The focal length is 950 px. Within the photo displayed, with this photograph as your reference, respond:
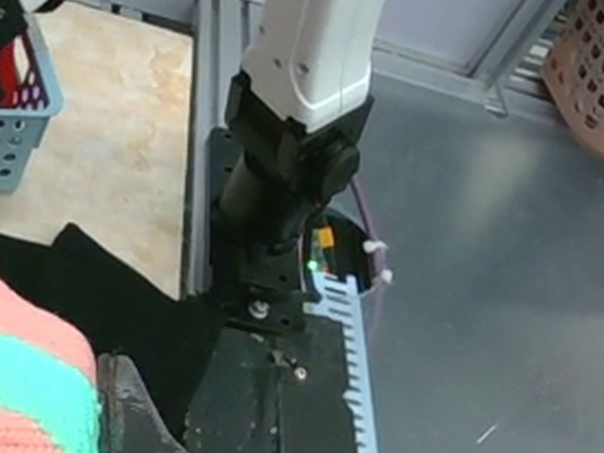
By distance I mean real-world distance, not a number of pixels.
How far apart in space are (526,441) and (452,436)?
0.060 m

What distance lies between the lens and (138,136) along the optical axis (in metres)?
0.744

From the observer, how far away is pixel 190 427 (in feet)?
1.879

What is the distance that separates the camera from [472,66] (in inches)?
40.06

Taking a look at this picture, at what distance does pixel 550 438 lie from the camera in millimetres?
705

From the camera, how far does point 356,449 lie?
620 millimetres

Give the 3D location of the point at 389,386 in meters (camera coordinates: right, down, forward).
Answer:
(0.056, 0.110, 0.671)

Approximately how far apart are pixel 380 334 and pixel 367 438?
96mm

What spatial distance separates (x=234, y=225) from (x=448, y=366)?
0.603 ft

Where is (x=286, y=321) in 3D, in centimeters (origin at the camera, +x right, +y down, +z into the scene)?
(-1.3, 6.5, 66.0)

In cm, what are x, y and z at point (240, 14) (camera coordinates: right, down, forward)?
(-6.2, -20.4, 92.4)

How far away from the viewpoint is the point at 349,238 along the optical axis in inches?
29.82

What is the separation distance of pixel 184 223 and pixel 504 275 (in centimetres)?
27.2

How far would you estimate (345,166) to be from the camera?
2.023ft

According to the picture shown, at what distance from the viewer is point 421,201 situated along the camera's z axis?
2.745 feet

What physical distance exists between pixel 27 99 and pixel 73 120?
0.315 ft

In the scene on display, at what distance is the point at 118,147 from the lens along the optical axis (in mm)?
725
